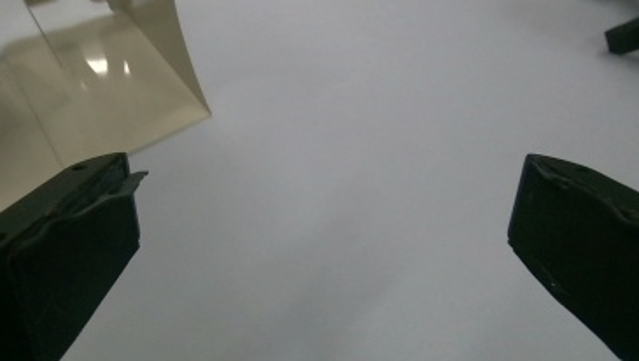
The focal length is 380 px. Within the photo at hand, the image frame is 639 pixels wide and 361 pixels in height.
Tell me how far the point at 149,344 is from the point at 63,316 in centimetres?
10.5

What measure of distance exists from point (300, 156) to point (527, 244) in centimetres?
14.5

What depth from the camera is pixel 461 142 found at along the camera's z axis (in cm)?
23.4

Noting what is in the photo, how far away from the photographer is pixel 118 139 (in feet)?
0.698

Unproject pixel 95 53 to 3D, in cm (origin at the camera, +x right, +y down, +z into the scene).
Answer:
(-15.6, -8.8, 25.3)

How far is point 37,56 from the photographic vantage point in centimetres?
24.6

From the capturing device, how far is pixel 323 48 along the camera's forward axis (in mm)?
277

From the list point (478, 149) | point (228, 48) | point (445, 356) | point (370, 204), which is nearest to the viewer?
point (445, 356)

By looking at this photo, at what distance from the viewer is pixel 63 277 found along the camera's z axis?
63mm

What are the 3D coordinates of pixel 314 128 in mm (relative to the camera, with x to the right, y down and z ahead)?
(-3, -31, 230)

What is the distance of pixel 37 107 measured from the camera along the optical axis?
221mm

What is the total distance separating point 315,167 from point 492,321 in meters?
0.113

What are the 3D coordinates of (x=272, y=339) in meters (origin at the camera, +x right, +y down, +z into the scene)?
(-0.020, 0.067, 0.161)

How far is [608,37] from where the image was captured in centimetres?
29.7

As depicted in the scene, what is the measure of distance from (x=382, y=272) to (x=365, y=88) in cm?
12.7

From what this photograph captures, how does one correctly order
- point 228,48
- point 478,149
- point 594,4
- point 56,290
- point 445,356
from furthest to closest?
1. point 594,4
2. point 228,48
3. point 478,149
4. point 445,356
5. point 56,290

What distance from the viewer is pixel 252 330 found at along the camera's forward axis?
0.532 feet

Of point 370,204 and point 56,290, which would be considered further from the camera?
point 370,204

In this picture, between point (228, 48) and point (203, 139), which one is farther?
point (228, 48)

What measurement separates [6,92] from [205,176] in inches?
5.75

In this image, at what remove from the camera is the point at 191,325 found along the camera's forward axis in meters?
0.161

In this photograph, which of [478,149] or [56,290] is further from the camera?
[478,149]

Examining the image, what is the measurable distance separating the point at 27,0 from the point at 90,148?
12.7 cm
